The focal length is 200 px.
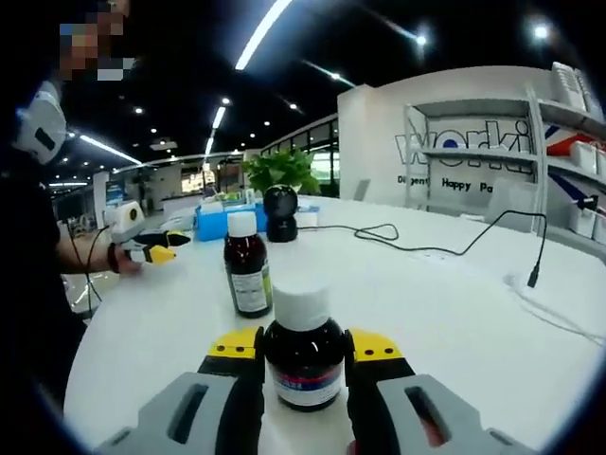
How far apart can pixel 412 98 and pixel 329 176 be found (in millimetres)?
2634

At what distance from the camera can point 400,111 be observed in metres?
2.363

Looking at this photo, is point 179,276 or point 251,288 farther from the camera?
point 179,276

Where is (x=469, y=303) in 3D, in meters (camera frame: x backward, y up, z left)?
(-0.190, -0.092, -0.206)

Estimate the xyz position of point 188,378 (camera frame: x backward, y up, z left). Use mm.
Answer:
(-48, -53, 44)

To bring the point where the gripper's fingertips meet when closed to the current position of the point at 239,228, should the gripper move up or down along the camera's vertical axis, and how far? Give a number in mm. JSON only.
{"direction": "up", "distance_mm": 59}

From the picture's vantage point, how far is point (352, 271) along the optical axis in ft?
1.046

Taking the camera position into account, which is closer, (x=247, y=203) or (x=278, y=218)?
(x=278, y=218)

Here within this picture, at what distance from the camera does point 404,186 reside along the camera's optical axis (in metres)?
2.624

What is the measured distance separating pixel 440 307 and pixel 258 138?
6.823 m

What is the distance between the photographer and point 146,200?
4.576m

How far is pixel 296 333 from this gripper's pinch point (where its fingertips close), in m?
0.047

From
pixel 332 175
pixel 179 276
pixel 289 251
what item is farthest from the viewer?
pixel 332 175

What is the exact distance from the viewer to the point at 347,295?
0.827 feet

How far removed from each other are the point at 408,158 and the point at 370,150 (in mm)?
1085

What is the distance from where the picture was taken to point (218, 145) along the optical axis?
575.7 cm

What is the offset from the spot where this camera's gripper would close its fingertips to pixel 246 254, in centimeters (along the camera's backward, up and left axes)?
(-6.1, 3.4, 7.4)

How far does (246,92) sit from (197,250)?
3861 mm

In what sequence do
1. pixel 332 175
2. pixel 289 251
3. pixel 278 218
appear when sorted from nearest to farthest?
pixel 289 251, pixel 278 218, pixel 332 175

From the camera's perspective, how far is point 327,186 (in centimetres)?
457.4

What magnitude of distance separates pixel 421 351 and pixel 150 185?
277.26 inches

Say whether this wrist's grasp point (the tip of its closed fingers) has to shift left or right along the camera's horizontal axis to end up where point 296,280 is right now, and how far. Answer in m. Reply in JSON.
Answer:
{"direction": "left", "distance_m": 0.018}

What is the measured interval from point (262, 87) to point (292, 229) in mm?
3692

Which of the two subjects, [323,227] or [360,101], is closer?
[323,227]

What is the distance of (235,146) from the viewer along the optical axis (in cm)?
607.6

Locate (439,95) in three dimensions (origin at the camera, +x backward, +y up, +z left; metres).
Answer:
(-1.767, 1.823, -1.699)

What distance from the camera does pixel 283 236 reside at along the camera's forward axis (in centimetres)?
48.3
